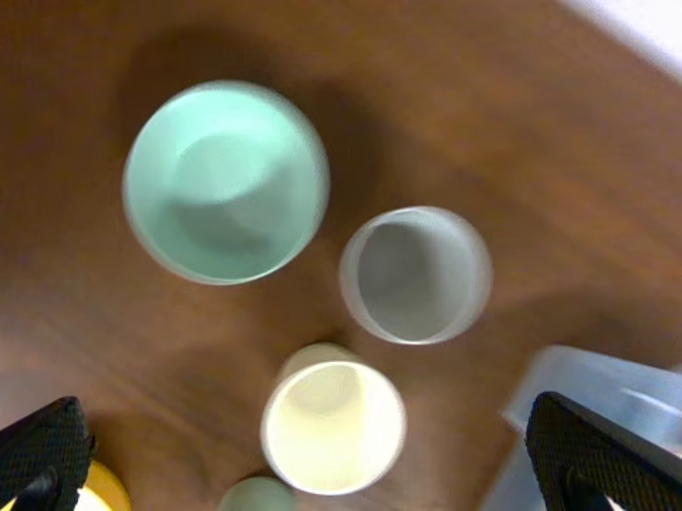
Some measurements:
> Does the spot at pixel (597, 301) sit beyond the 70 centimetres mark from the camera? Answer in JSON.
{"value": false}
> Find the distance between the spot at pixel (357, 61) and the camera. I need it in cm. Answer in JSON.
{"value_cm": 33.8}
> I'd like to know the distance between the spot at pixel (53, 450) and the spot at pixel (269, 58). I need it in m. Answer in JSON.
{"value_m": 0.306}
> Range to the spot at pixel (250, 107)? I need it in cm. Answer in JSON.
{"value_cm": 29.5}
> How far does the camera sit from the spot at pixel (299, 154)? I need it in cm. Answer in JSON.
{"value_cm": 30.6}
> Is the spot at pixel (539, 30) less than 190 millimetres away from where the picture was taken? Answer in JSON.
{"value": false}
